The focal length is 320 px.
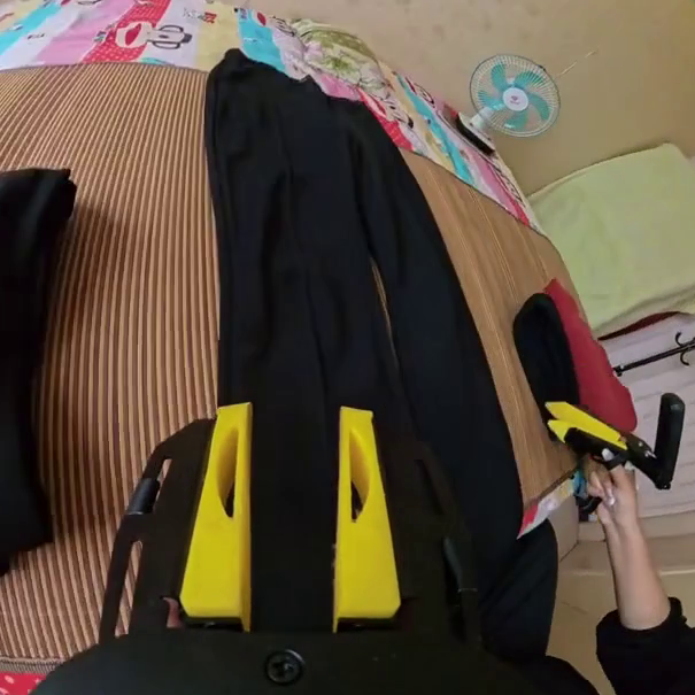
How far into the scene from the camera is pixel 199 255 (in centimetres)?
29.1

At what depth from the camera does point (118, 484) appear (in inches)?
6.89

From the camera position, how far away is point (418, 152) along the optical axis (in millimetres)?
744

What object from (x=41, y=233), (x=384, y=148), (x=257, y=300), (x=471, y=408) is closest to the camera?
(x=41, y=233)

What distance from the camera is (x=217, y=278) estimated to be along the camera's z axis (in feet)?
0.958

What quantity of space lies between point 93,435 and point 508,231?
3.343 feet

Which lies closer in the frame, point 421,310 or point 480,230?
point 421,310

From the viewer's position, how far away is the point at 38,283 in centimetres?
16.7

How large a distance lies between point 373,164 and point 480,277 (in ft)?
0.956

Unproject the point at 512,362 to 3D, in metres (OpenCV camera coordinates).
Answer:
(0.312, 0.017, 0.575)

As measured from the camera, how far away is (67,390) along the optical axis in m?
0.178

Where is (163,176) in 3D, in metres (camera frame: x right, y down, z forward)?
(-0.195, -0.204, 0.305)

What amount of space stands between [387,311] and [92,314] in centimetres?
32.4

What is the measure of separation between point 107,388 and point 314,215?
306mm

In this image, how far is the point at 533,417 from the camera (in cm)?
55.8

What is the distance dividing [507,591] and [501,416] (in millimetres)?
311

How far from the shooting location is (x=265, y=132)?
42.0cm

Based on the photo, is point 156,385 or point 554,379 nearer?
point 156,385

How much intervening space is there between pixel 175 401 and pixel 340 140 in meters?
0.456

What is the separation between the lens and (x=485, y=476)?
401mm

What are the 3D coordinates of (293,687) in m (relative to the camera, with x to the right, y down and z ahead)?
(-0.006, 0.052, 0.031)

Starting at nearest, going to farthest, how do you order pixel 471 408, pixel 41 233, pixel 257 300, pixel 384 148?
pixel 41 233 < pixel 257 300 < pixel 471 408 < pixel 384 148

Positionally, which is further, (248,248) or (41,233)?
(248,248)
